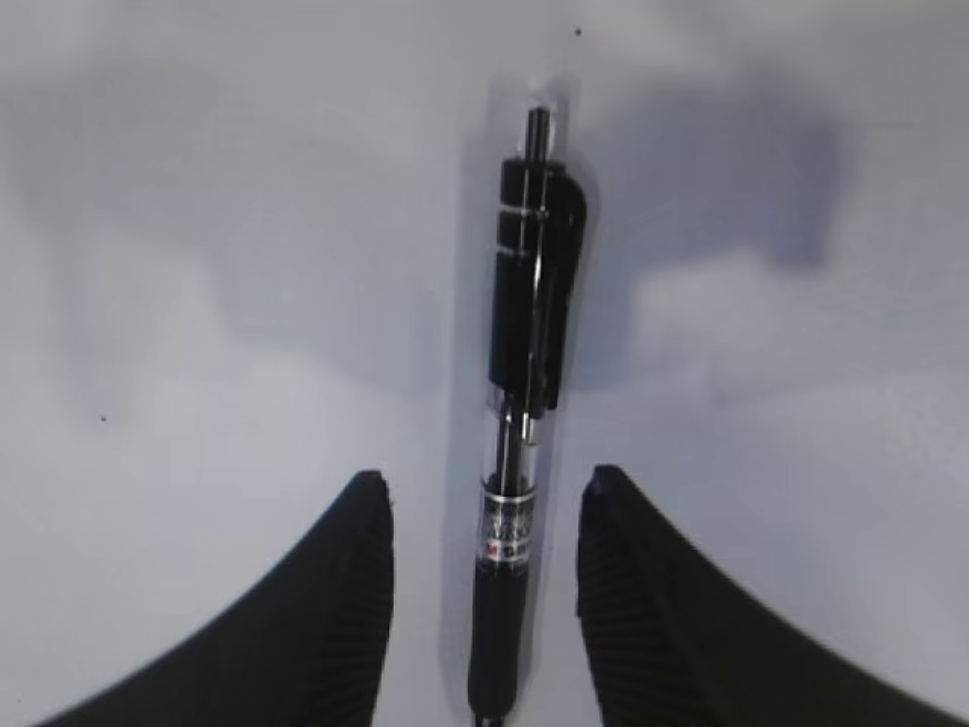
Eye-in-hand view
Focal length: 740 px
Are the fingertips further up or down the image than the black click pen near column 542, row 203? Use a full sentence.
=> In the image, the fingertips appear further down.
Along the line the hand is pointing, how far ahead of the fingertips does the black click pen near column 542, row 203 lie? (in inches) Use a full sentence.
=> Measured along the approach axis, the fingertips are short of the black click pen near column 542, row 203 by 1.2 in.
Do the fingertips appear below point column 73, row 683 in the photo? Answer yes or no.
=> No.
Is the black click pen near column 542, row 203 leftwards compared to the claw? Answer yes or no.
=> no
